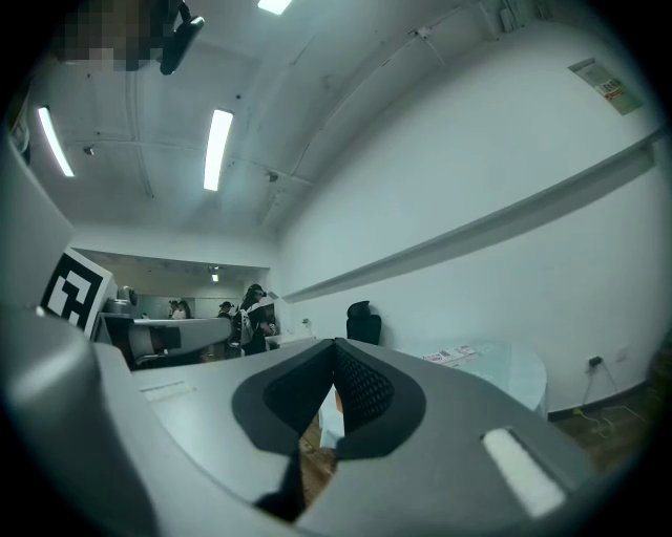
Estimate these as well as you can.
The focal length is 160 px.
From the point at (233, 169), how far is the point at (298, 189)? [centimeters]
Somewhere around 108.2 centimeters.
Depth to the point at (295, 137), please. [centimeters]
Approximately 162.8 centimeters.
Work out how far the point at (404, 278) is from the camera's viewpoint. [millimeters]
Its depth is about 1317 millimeters.
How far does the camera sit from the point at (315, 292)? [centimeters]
Somewhere near 238.1 centimeters.
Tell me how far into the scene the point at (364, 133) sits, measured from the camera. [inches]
Roughly 61.0 inches.
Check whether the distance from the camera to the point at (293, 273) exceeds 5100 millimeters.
Nope.
